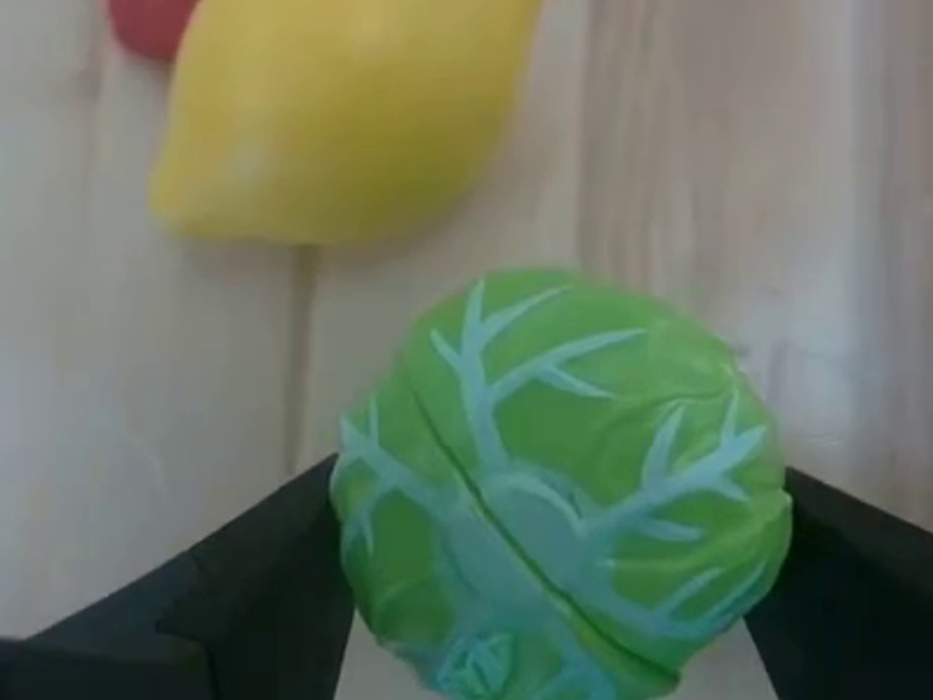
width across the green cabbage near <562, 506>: 49 millimeters
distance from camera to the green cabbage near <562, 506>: 74 millimeters
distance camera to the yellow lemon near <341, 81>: 94 millimeters
